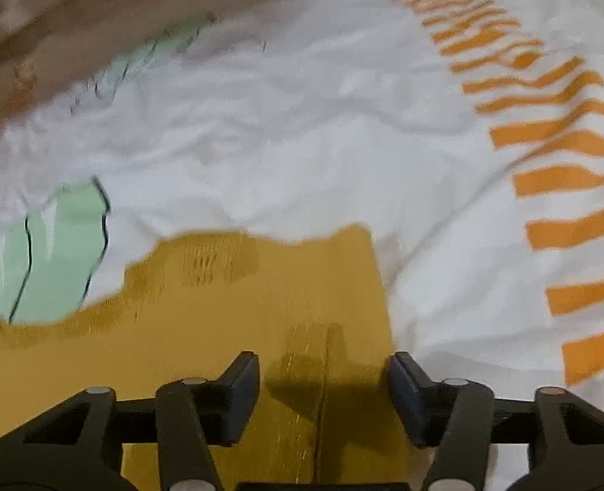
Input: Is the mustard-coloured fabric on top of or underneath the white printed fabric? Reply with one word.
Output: On
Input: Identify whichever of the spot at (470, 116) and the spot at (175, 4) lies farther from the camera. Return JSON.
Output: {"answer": "spot at (175, 4)"}
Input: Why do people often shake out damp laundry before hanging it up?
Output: Shaking it out loosens creases, so it dries with fewer wrinkles.
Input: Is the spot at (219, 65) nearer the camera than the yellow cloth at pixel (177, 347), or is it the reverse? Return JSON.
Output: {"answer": "yellow cloth at pixel (177, 347)"}
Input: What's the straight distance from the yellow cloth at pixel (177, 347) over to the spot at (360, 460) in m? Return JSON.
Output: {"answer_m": 0.094}
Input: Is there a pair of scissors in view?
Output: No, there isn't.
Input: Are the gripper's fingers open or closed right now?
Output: They're open.
